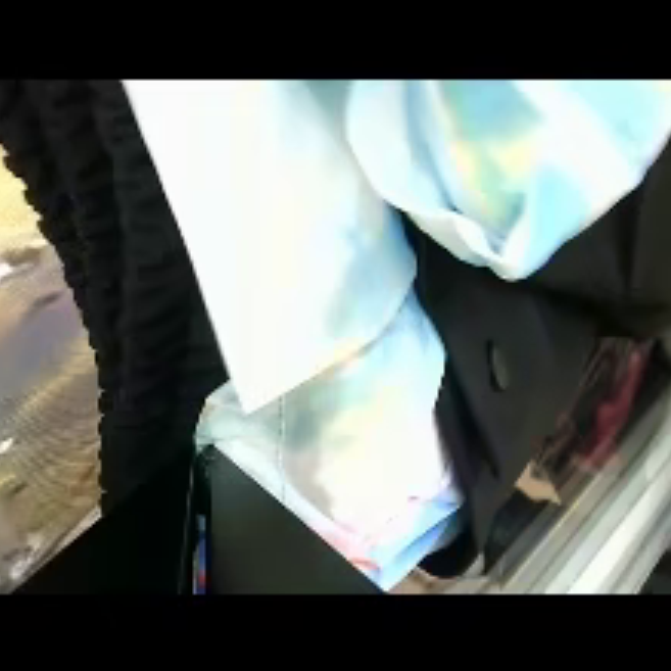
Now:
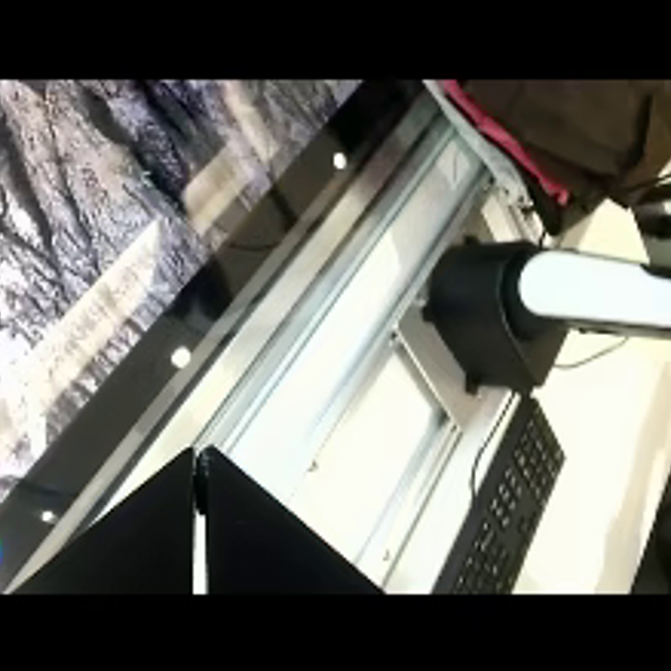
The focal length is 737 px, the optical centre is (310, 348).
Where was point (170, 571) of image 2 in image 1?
on the gripper
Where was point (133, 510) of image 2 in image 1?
on the gripper
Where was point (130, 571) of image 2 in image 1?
on the gripper
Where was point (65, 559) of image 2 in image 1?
on the gripper
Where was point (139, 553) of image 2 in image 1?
on the gripper
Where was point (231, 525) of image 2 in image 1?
on the gripper
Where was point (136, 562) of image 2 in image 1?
on the gripper
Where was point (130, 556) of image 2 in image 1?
on the gripper
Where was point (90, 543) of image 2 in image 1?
on the gripper
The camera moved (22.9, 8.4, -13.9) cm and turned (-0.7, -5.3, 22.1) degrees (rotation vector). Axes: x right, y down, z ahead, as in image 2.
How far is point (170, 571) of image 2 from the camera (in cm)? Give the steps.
In image 1: it moves with the camera, so can't triangulate
Depth by eye ~ 11.7 cm
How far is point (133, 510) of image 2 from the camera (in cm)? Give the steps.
In image 1: it moves with the camera, so can't triangulate
Depth by eye ~ 12.5 cm
